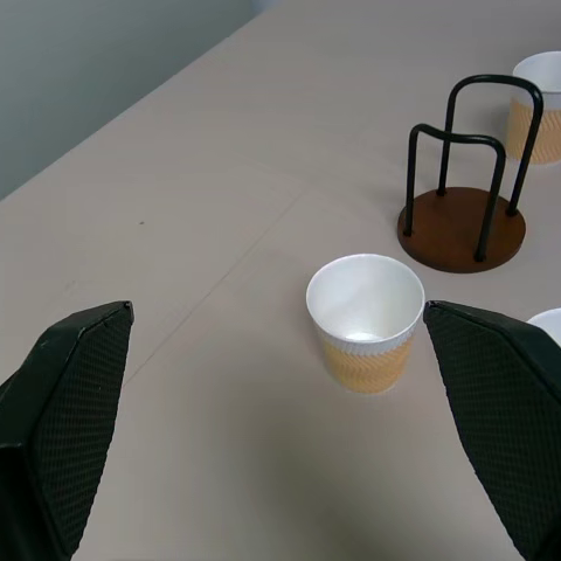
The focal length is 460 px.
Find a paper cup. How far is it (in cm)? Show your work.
Location: (365, 298)
Edges: (339, 380), (379, 255)
Size in the image = √((379 − 339)² + (380 − 255)²) = 131 px
True size ≈ 9.1 cm
Depth = focal length × true size / size in the image = 460 × 9.1 / 131 = 32.0 cm
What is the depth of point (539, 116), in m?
0.352
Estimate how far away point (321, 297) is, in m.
0.317
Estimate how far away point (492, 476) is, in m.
0.078
